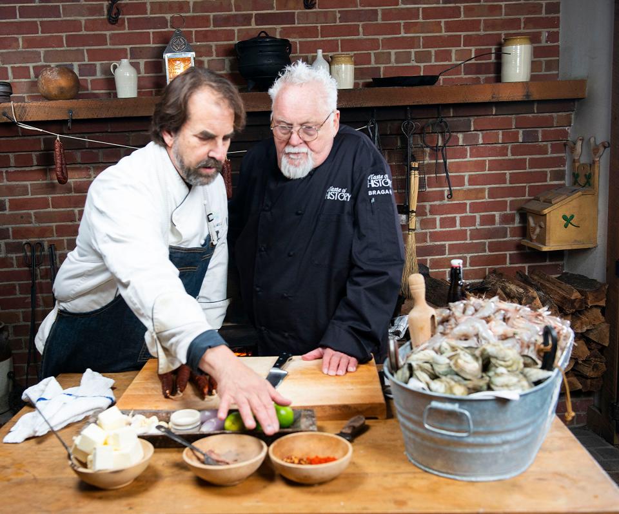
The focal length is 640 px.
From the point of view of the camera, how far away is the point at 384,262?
2301 millimetres

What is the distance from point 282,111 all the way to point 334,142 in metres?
0.29

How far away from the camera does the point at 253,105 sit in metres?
3.49

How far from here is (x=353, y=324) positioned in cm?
212

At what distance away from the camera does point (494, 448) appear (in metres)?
1.29

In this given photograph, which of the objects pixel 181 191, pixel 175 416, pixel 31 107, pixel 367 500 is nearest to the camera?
pixel 367 500

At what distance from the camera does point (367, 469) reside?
1.40m

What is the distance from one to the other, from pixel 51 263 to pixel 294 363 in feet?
7.63

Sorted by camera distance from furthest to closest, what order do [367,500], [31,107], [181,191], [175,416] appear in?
[31,107], [181,191], [175,416], [367,500]

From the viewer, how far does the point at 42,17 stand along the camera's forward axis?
11.9ft

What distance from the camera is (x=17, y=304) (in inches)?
151

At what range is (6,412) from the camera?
365cm

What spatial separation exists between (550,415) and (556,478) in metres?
0.13

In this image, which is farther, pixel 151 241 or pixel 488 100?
pixel 488 100

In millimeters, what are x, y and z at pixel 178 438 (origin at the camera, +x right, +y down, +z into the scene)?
(-294, 408, 1426)

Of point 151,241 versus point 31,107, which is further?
point 31,107

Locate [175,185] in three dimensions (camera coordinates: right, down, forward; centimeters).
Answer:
(-44, -24, 208)

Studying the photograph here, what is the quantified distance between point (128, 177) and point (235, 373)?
76cm

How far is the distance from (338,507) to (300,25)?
3046 millimetres

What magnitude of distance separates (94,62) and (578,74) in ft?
9.16

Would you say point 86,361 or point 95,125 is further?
point 95,125

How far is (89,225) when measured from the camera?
1914 millimetres

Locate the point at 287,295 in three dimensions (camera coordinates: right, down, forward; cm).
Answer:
(-9, 15, 247)
